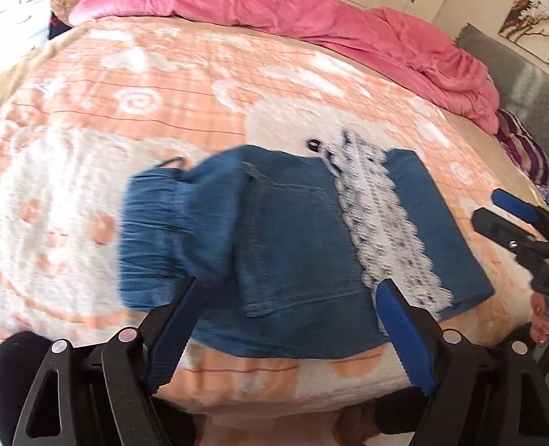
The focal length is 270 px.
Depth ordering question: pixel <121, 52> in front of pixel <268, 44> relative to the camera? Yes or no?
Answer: Yes.
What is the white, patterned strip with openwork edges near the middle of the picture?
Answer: It is a strip of lace trim.
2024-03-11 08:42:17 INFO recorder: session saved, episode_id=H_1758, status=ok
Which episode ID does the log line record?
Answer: The log line records the episode ID H_1758.
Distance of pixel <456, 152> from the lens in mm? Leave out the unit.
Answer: 481
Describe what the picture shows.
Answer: Folded blue denim and a strip of white lace lie on a peach-and-white bedspread, with black-and-blue gripper fingers reaching in from the bottom and right edges.
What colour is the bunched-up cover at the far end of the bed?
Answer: Bright pink.
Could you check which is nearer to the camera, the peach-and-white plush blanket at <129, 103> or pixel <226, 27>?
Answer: peach-and-white plush blanket at <129, 103>
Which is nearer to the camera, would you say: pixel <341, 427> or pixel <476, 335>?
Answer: pixel <476, 335>
